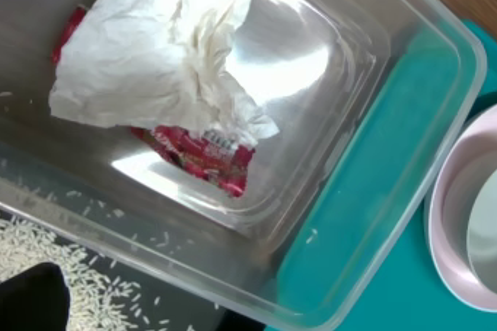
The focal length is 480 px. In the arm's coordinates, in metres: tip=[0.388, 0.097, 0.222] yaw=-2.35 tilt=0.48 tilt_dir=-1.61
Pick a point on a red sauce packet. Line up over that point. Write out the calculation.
Red sauce packet: pixel (209, 156)
Going straight down, the gripper lands at: (175, 137)
Error right in the picture ~ 0.020 m
Error up in the picture ~ -0.013 m
Picture right, in the arm's axes = (cos(yaw), sin(yaw)) = (cos(-2.35), sin(-2.35)) = (-0.703, -0.711)
Picture up, in the arm's axes = (-sin(yaw), cos(yaw)) = (0.711, -0.703)
Move = error right * picture right + error up * picture up = 0.020 * (-0.703, -0.711) + (-0.013) * (0.711, -0.703) = (-0.023, -0.005) m
New position = tip + move = (0.388, 0.097) + (-0.023, -0.005) = (0.365, 0.092) m
Distance to move = sqrt((-0.023)**2 + (-0.005)**2) = 0.024 m
Lined up before moving (within 0.02 m)? 0.024 >= 0.02, so no
